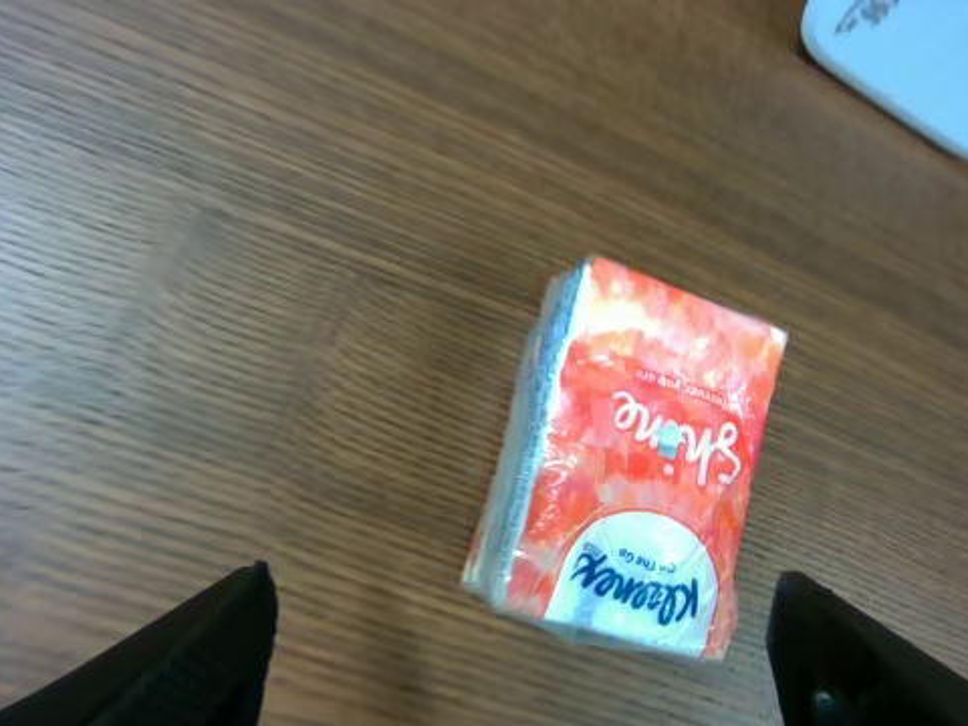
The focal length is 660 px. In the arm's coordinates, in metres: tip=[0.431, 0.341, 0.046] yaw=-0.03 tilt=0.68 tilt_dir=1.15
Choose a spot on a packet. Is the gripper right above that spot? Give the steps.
Packet: pixel (616, 511)
Where the gripper would land: (449, 561)
Error right in the picture ≈ 0.027 m
Error up in the picture ≈ 0.012 m
Picture right, in the arm's axes = (cos(yaw), sin(yaw)) = (cos(-0.03), sin(-0.03)) = (1.000, -0.030)
Picture up, in the arm's axes = (-sin(yaw), cos(yaw)) = (0.030, 1.000)
Move = error right × picture right + error up × picture up = 0.027 × (1.000, -0.030) + 0.012 × (0.030, 1.000) = (0.027, 0.011) m
Target = tip + move = (0.431, 0.341) + (0.027, 0.011) = (0.458, 0.352) m
Distance to move = √(0.027² + 0.011²) = 0.029 m
Lined up (within 0.02 m)? 0.029 ≥ 0.02, so no
